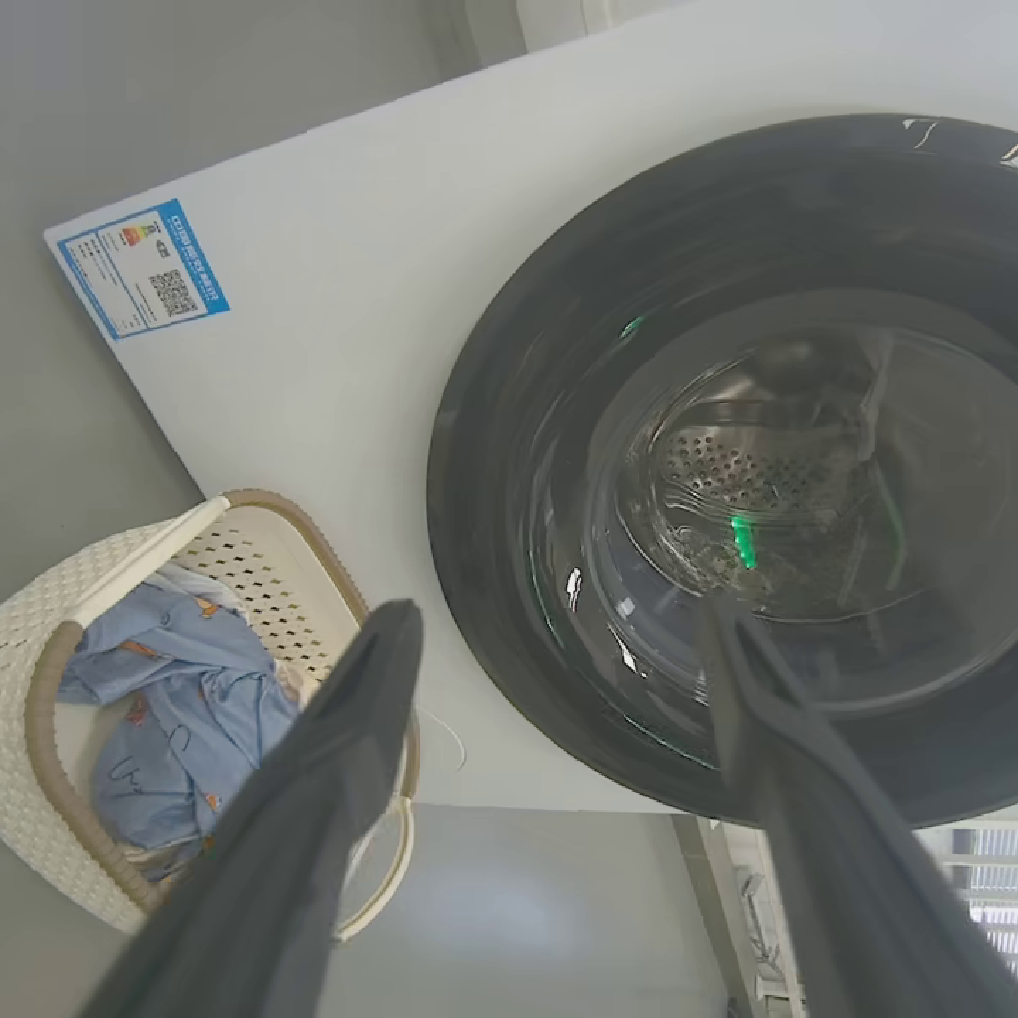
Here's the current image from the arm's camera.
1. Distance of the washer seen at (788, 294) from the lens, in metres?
0.348
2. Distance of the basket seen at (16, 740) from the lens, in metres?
0.298
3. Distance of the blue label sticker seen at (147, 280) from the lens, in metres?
0.417
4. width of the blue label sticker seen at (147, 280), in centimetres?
6.6
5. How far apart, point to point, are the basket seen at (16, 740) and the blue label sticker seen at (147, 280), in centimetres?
26.6
